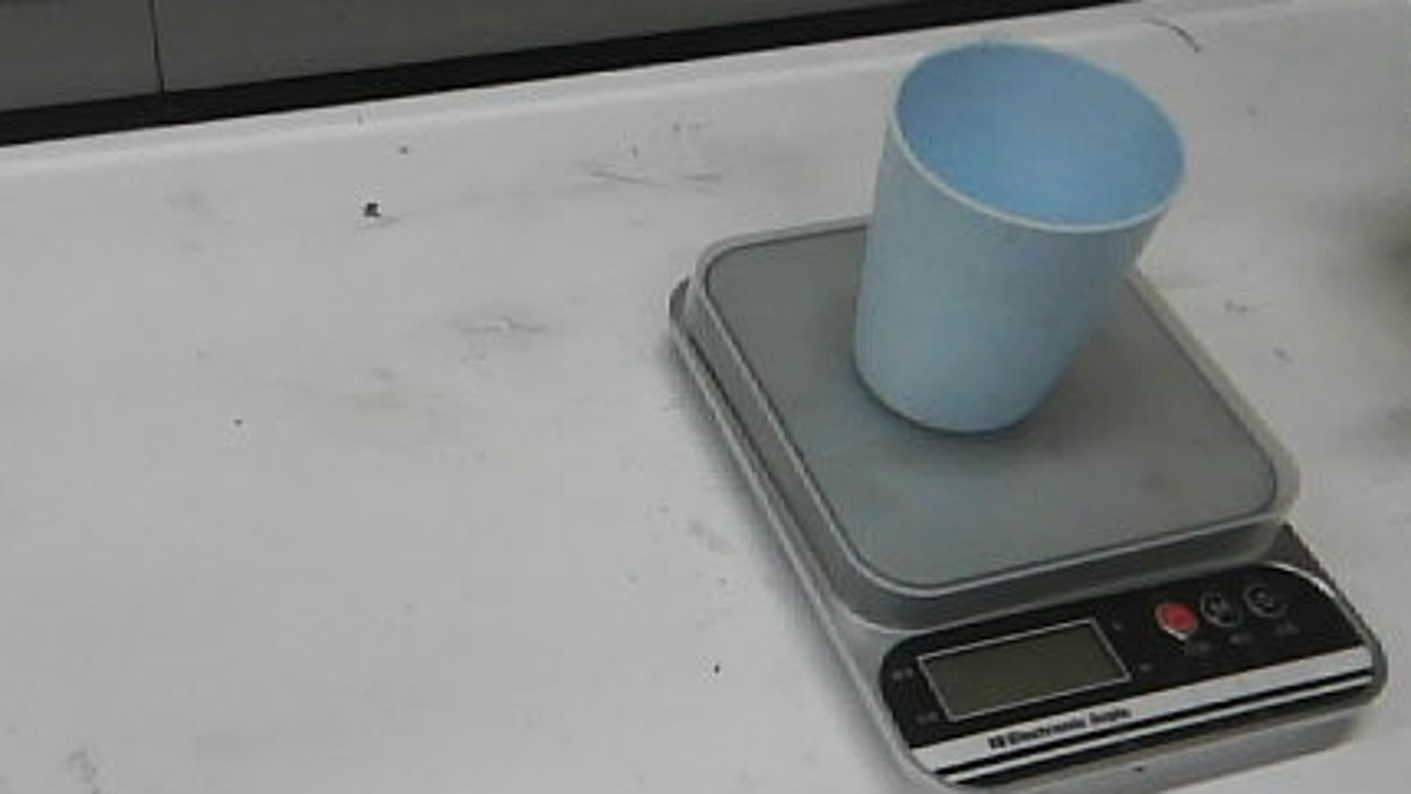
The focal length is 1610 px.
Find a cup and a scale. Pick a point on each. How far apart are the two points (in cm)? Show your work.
Cup: pixel (1035, 165), depth ~ 44.3 cm
Scale: pixel (1077, 611), depth ~ 44.0 cm
Difference in the image plane ~ 12.3 cm
Depth difference = 44.3 - 44.0 = 0.3 cm
Total distance = sqrt(difference in the image plane**2 + depth difference**2) = sqrt(12.3**2 + 0.3**2) = 12.3 cm
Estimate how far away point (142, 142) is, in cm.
56.5
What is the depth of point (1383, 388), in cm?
54.3
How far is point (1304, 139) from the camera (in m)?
0.631
